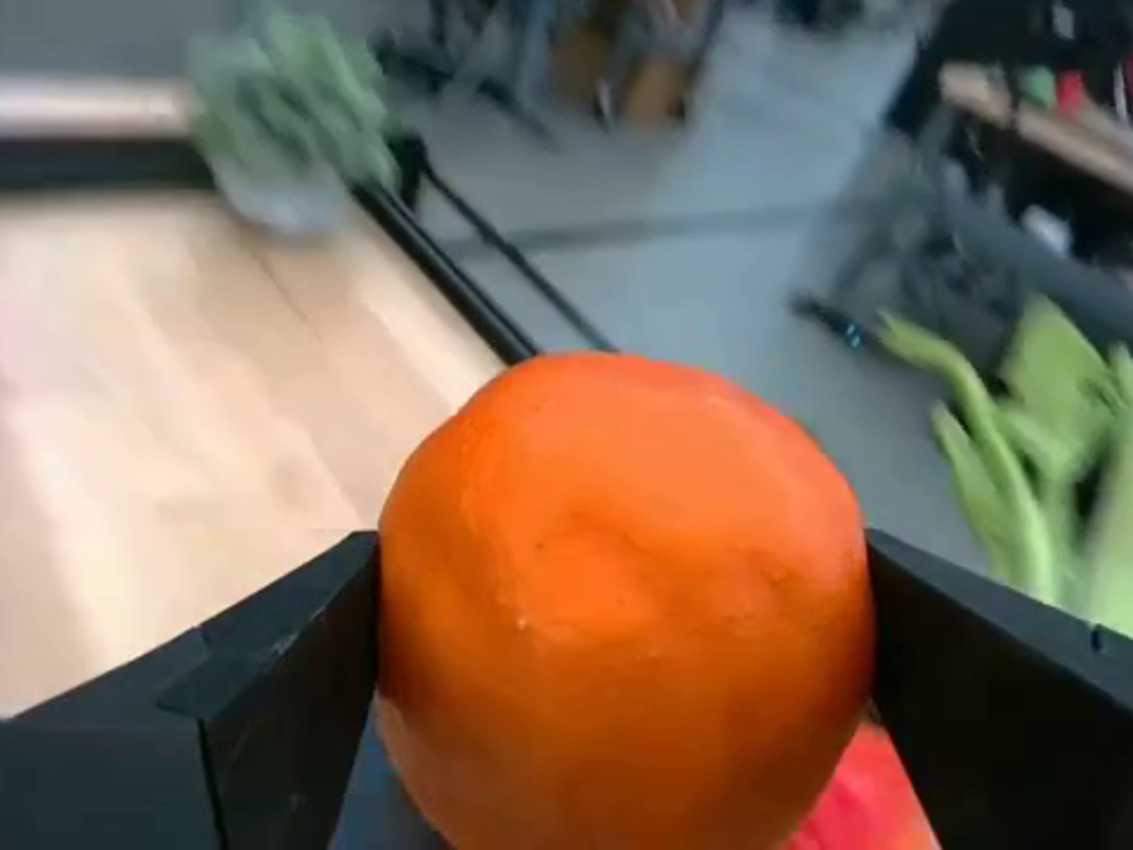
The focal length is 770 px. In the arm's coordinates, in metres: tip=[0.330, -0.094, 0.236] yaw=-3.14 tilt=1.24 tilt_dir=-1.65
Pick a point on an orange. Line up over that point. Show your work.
Orange: at (631, 612)
Going straight down, the gripper lands at: (610, 558)
Error right in the picture ~ -0.004 m
Error up in the picture ~ -0.022 m
Picture right, in the arm's axes = (cos(yaw), sin(yaw)) = (cos(-3.14), sin(-3.14)) = (-1.000, -0.002)
Picture up, in the arm's axes = (-sin(yaw), cos(yaw)) = (0.002, -1.000)
Move = error right * picture right + error up * picture up = -0.004 * (-1.000, -0.002) + (-0.022) * (0.002, -1.000) = (0.004, 0.022) m
New position = tip + move = (0.330, -0.094) + (0.004, 0.022) = (0.334, -0.072) m
Length of the move = sqrt(0.004**2 + 0.022**2) = 0.022 m
Lined up to begin with (within 0.02 m)? 0.022 >= 0.02, so no
